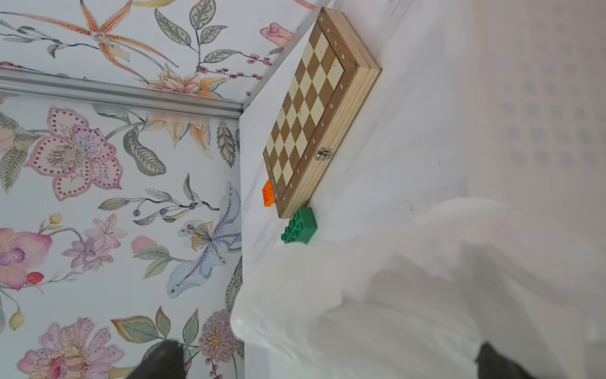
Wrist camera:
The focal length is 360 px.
1. Range to the spot at x=149, y=364?
roughly 9cm
2. Tell me the distance between the camera and the spot at x=87, y=305.
roughly 68cm
3. hey which is further back, the spot at x=98, y=189 or the spot at x=504, y=188
the spot at x=98, y=189
4. Okay, the spot at x=232, y=51 versus the spot at x=205, y=305: which one's closer to the camera?
the spot at x=232, y=51
5. how far apart the spot at x=232, y=51 and the spot at x=149, y=364
roughly 64cm
6. What is the depth value of the spot at x=1, y=47?
roughly 62cm
